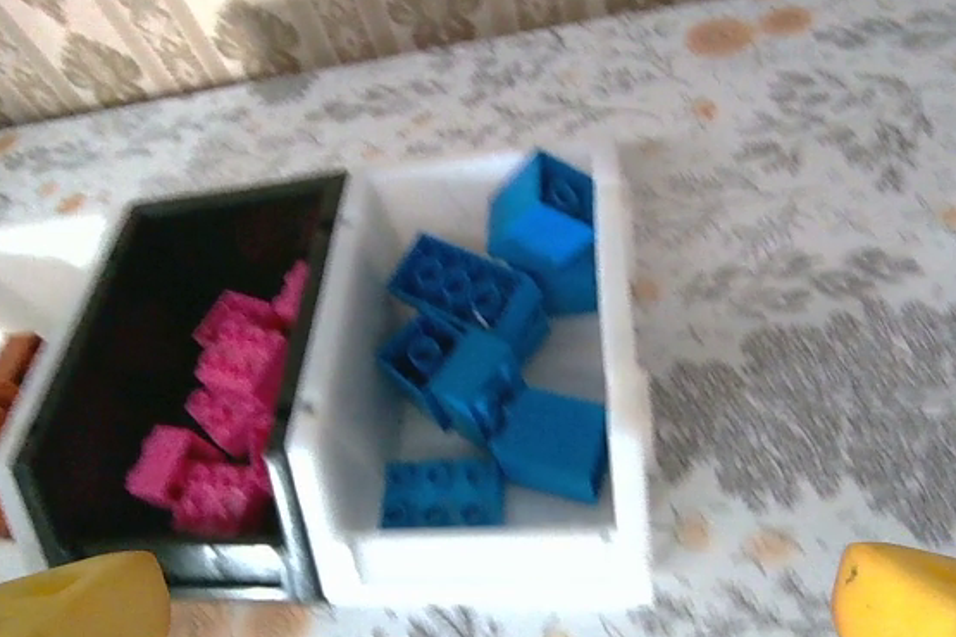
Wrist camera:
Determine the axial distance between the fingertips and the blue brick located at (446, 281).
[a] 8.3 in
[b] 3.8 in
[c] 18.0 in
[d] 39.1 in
[a] 8.3 in
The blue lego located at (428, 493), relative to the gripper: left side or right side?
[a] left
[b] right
[a] left
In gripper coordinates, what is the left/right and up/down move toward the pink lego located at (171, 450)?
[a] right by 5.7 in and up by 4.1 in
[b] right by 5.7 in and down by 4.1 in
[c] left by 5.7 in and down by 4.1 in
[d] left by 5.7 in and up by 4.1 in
[c] left by 5.7 in and down by 4.1 in
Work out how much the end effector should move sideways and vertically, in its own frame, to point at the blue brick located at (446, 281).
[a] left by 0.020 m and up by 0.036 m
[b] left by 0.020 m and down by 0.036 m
[b] left by 0.020 m and down by 0.036 m
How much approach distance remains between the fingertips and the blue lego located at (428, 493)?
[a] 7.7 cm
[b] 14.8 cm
[b] 14.8 cm
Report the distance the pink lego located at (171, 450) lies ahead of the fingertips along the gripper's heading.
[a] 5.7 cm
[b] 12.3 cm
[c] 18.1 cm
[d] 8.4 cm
[c] 18.1 cm
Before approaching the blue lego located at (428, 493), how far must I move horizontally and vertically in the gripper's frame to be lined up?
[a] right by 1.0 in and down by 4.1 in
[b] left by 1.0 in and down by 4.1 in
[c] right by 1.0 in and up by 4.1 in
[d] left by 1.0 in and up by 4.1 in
[b] left by 1.0 in and down by 4.1 in
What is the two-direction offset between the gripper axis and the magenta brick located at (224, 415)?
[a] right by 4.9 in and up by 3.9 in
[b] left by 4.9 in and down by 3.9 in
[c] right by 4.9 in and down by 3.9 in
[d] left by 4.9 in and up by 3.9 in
[b] left by 4.9 in and down by 3.9 in
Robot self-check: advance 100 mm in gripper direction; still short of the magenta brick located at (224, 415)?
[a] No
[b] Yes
[b] Yes
